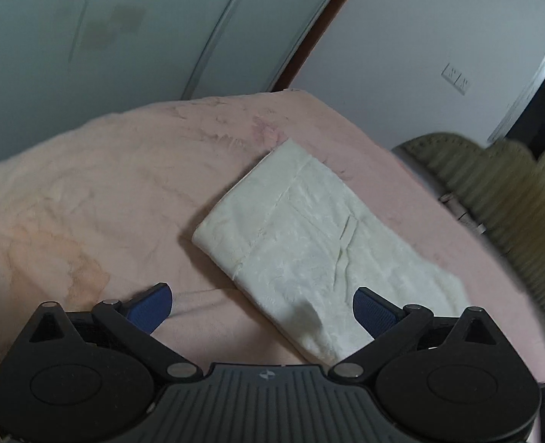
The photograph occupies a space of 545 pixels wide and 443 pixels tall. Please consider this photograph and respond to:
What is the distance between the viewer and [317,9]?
48.46 inches

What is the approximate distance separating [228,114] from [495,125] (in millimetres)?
1688

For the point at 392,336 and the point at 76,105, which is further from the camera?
the point at 76,105

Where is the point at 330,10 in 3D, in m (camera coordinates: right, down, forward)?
(0.342, -1.212, 1.278)

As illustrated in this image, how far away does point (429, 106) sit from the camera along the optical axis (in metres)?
1.354

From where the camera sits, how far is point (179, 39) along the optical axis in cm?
66.4

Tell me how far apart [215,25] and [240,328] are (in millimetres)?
909

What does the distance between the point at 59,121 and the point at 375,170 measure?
73.9 cm

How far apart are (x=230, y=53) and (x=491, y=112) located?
4.822 feet

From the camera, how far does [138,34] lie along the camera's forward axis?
528 millimetres

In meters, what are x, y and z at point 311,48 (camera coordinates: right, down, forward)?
(0.235, -1.018, 1.441)

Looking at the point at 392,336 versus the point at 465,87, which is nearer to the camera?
the point at 392,336

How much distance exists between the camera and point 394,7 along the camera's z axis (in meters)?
1.170

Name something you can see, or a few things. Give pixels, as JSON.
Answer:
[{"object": "pink bed", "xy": [79, 202]}, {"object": "white pants", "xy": [308, 240]}]

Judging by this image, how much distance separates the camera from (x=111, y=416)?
4.4cm

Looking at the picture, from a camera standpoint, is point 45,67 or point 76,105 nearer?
point 45,67

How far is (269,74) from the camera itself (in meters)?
1.390

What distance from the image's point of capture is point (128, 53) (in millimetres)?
549
